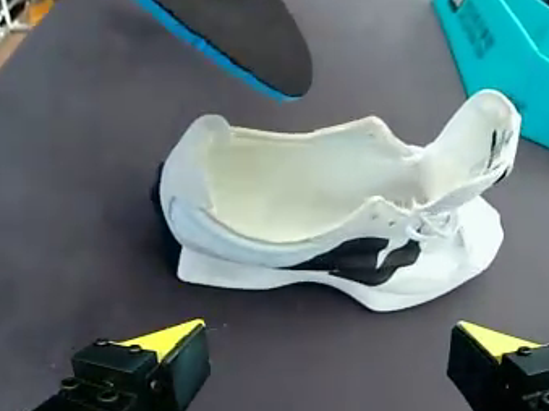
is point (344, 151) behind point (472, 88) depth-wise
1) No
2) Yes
1) No

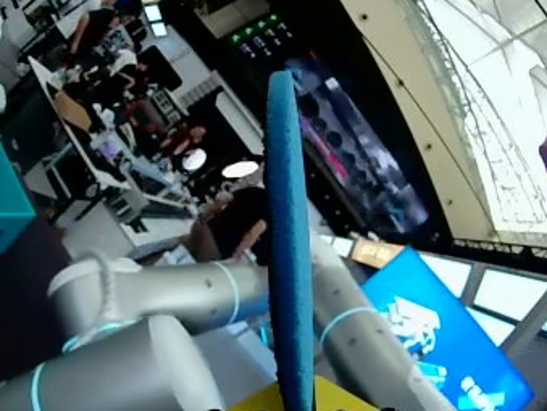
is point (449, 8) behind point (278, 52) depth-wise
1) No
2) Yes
1) No

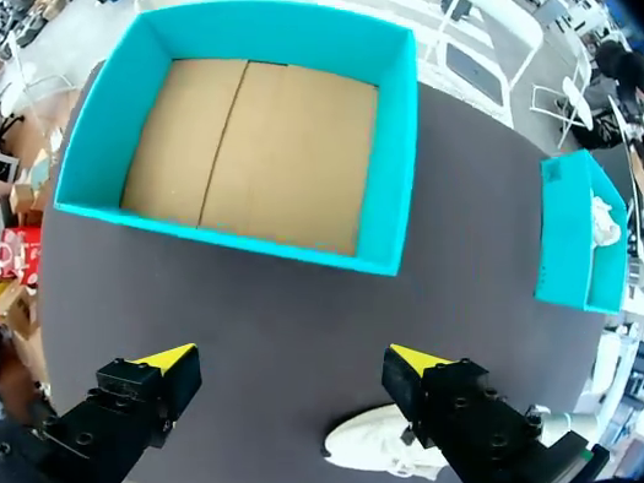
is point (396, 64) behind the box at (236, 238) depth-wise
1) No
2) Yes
2) Yes

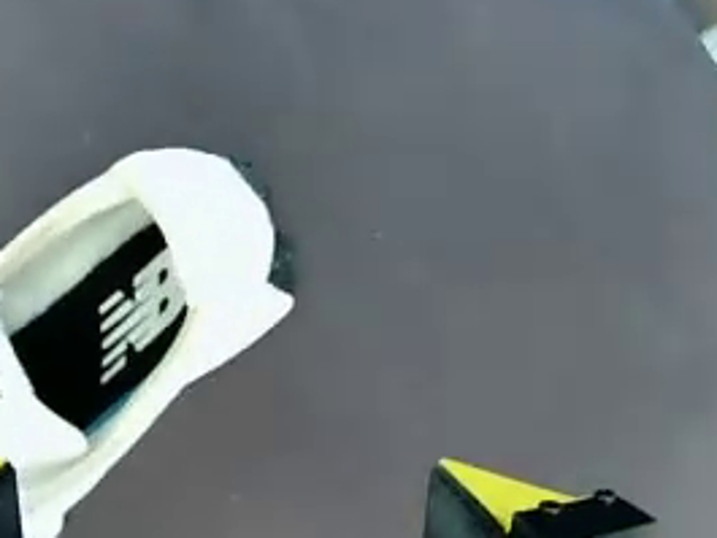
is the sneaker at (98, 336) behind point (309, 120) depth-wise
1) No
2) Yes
1) No

